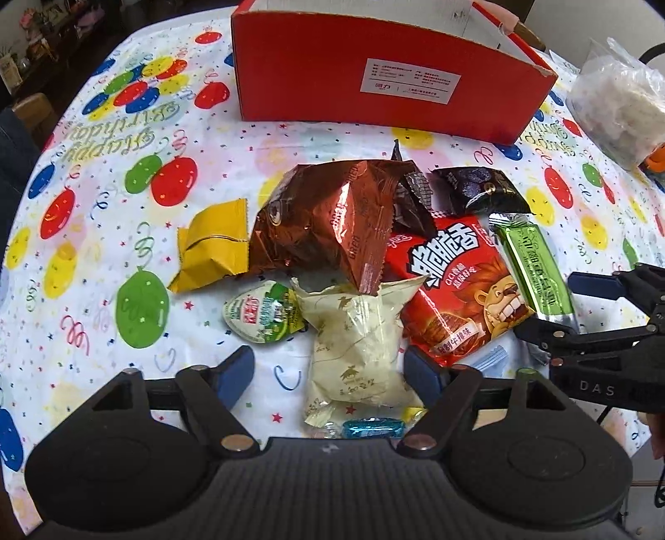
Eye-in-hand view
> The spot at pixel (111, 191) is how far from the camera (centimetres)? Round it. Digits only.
21
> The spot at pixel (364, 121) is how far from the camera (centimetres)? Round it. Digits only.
26
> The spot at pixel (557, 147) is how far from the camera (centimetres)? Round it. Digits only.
30
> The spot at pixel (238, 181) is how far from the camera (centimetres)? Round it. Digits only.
22
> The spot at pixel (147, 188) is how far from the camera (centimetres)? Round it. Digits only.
21
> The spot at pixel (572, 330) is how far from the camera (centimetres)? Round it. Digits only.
15
